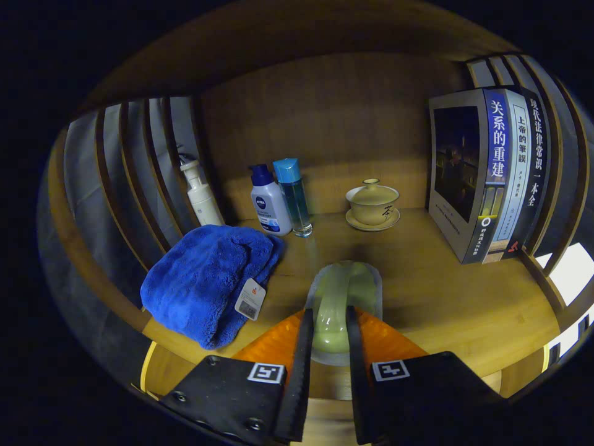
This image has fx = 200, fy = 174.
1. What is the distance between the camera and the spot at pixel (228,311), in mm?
It's about 181mm away.
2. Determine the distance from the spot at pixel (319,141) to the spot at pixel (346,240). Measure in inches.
Around 8in.
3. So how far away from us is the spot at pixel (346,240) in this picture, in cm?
Estimated at 31cm.
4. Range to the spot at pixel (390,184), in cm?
34cm from the camera.
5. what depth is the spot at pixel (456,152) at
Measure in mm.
The spot at pixel (456,152) sits about 184mm away.
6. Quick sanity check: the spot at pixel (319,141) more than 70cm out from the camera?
Nope
